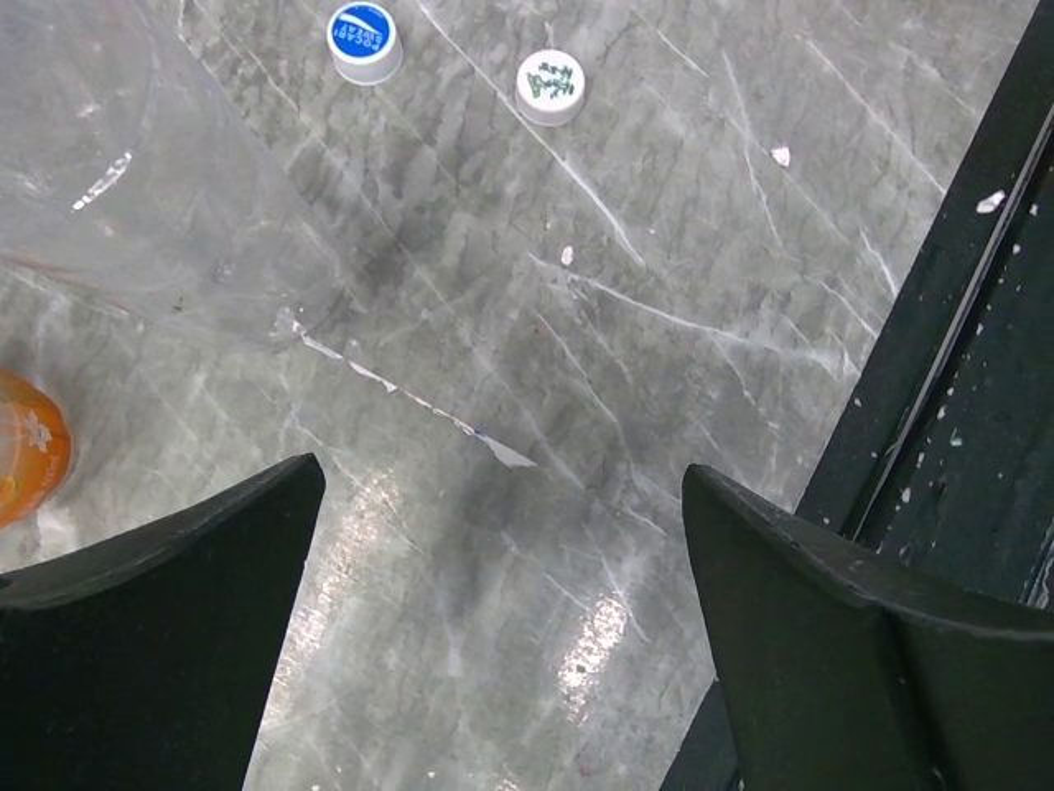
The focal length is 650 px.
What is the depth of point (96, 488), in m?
0.26
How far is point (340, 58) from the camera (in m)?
0.27
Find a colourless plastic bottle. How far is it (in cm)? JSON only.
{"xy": [144, 196], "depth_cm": 13.4}
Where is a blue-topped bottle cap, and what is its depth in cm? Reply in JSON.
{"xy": [359, 33], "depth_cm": 26.9}
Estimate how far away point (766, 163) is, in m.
0.28
